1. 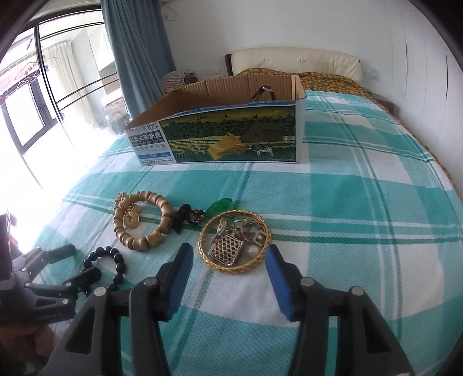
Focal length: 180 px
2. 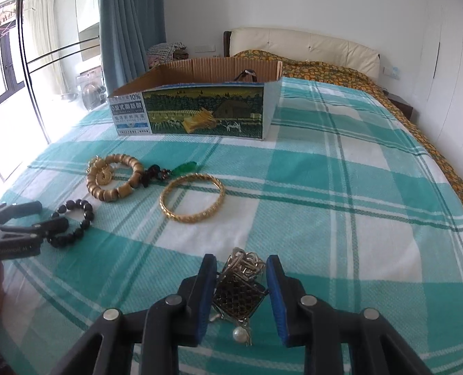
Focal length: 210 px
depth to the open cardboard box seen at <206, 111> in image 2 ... 0.285 m
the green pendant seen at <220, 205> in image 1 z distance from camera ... 0.190 m
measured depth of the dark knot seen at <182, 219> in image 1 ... 0.185 m
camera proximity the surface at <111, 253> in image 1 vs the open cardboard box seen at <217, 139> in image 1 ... The surface at <111, 253> in image 1
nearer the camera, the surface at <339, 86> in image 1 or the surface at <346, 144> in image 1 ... The surface at <346, 144> in image 1
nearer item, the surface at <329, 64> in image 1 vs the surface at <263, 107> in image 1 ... The surface at <263, 107> in image 1
